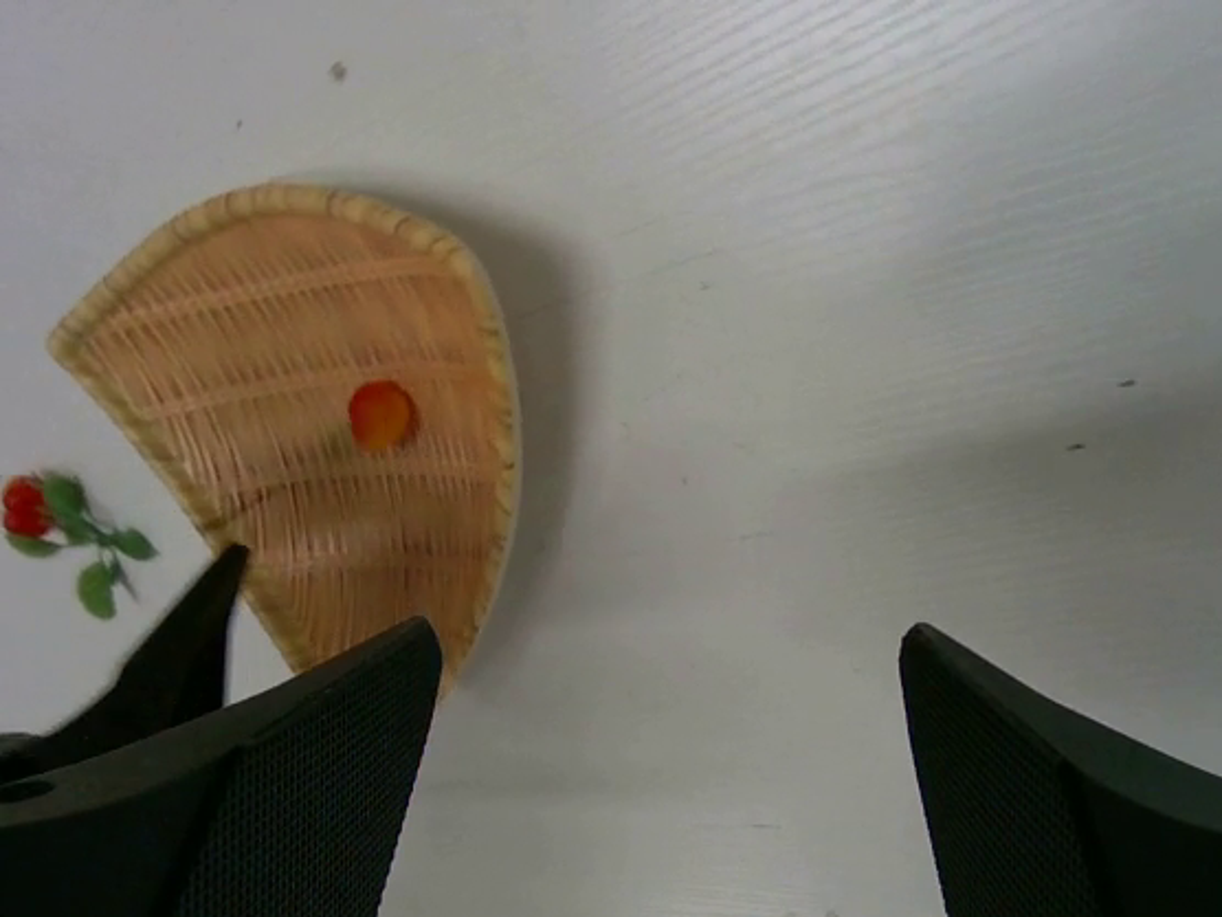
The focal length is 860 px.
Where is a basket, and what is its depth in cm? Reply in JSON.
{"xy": [227, 341], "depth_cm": 34.4}
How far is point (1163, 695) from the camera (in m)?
0.26
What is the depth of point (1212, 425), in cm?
22.5
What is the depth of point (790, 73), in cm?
22.8
